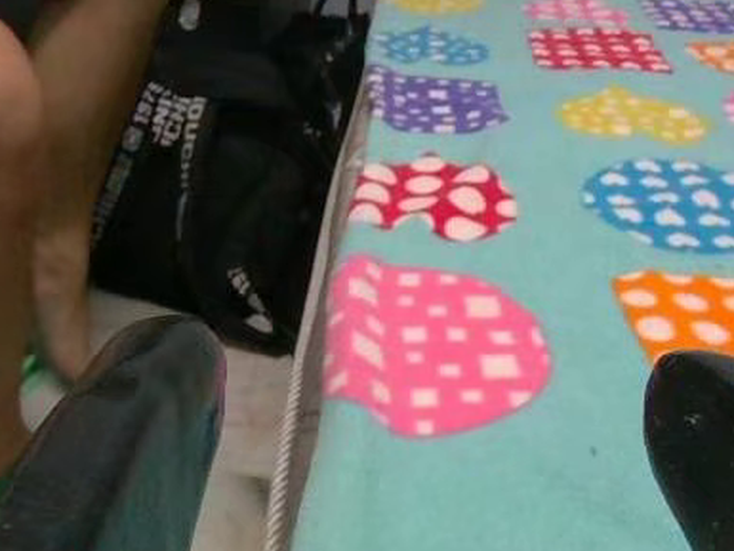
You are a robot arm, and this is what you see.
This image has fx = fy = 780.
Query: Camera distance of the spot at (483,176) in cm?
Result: about 54.9 centimeters
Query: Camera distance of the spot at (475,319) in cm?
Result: about 40.0 centimeters
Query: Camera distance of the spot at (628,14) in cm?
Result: about 94.0 centimeters
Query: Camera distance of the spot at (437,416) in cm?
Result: about 33.6 centimeters
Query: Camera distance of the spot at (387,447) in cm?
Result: about 31.7 centimeters
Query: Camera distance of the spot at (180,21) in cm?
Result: about 106.1 centimeters
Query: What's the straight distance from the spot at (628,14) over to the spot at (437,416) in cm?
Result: about 76.3 centimeters
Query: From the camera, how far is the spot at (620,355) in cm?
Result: about 37.6 centimeters
